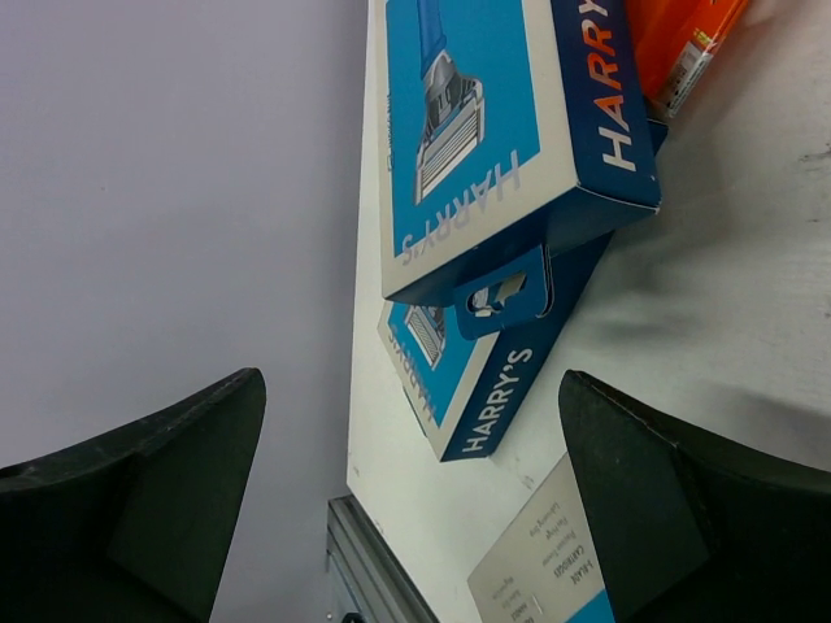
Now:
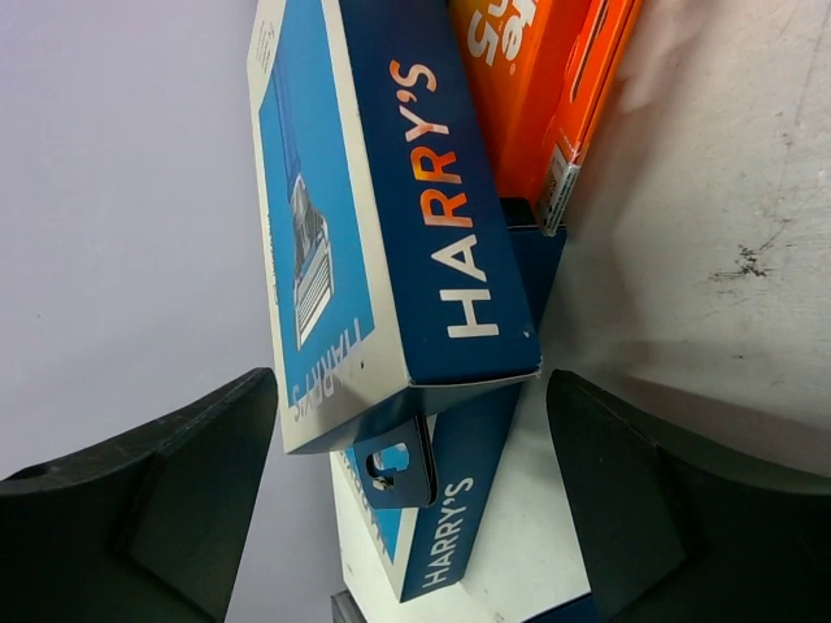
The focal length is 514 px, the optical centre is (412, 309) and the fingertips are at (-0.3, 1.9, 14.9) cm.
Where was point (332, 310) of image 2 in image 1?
[477, 154]
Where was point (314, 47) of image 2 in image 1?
out of view
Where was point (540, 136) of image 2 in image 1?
[672, 37]
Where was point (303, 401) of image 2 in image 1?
[418, 245]
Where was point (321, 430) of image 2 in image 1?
[442, 261]
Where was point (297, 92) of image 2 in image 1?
out of view
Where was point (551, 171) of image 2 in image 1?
[680, 64]
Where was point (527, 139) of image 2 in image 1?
[660, 38]
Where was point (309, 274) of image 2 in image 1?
[446, 133]
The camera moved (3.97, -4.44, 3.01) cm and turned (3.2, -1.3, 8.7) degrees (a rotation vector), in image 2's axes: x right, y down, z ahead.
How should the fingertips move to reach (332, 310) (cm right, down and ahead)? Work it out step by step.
Same point in image 1: (477, 154)
Lens distortion: small
With the camera's turn undone = (477, 154) rotated by (-3.2, 1.3, -8.7) degrees = (466, 176)
Parallax in x = 466 - 332 = 134 px
Pixels from centre = 466 - 412 = 54 px
Depth = (focal length · move right - pixels from centre · move ahead) / parallax = (514 · 3.97 - 54 · 3.01) / 134 = (2040.58 - 162.54) / 134 = 1878.04 / 134 = 14.0 cm
Right of the camera = (x - centre x) · depth / focal length = (332 - 412) · 14.0 / 514 = -2.2 cm
Down from the camera = (y - centre y) · depth / focal length = (310 - 309) · 14.0 / 514 = 0.0 cm
From the fingertips = (right, down, depth) - fingertips = (-2.2, 0.0, 14.0) - (-0.3, 1.9, 14.9) = (-1.9, -1.9, -0.9) cm
Between the fingers? no
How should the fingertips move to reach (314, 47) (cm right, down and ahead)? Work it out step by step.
Same point in image 1: out of view, so can't triangulate
Depth ≈ 14.6 cm
Right of the camera = (x - centre x) · depth / focal length = (314 - 412) · 14.6 / 514 = -2.8 cm
Down from the camera = (y - centre y) · depth / focal length = (47 - 309) · 14.6 / 514 = -7.4 cm
From the fingertips = (right, down, depth) - fingertips = (-2.8, -7.4, 14.6) - (-0.3, 1.9, 14.9) = (-2.5, -9.3, -0.3) cm
Between the fingers? no
